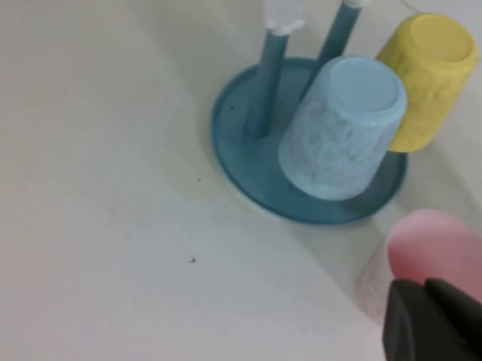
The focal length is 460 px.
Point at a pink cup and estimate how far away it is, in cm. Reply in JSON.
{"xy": [431, 244], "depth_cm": 34.9}
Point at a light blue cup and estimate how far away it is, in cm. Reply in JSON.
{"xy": [337, 138], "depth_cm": 29.7}
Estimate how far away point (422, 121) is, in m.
0.351
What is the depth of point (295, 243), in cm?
39.4
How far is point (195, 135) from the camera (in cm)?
43.2
